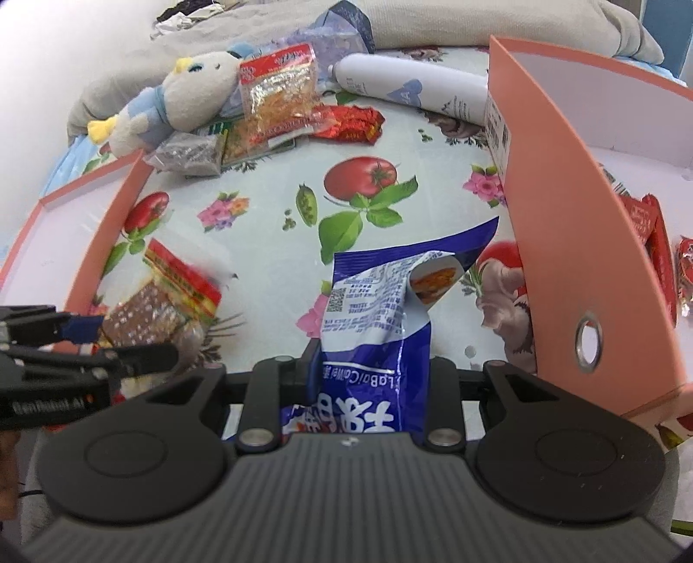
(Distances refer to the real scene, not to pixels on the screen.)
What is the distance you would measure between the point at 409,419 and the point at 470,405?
3.47 inches

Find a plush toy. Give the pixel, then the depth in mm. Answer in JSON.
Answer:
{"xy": [173, 95], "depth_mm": 338}

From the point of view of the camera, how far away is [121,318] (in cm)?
16.7

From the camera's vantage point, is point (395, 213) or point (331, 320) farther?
point (395, 213)

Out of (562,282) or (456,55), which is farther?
(456,55)

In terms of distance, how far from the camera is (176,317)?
175 millimetres

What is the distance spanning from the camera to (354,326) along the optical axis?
0.354 ft

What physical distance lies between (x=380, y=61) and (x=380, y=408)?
1.265ft

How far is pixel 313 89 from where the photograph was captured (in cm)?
35.4

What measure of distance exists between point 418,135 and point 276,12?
1.941 ft

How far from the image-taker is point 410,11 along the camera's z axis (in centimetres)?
44.1

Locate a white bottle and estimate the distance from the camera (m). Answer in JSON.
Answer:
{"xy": [412, 87], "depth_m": 0.323}

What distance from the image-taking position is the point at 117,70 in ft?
1.664

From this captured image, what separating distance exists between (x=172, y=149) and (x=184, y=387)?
349 mm

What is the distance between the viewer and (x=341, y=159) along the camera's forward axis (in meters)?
0.316

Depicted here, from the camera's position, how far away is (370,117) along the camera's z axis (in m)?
0.329

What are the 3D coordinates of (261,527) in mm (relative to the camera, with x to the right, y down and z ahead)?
(-13, 38, 33)

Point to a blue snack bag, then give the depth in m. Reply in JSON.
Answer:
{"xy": [373, 329], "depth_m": 0.099}

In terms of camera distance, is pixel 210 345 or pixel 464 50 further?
pixel 464 50

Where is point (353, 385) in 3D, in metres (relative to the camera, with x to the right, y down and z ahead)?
(0.000, 0.038, 0.096)
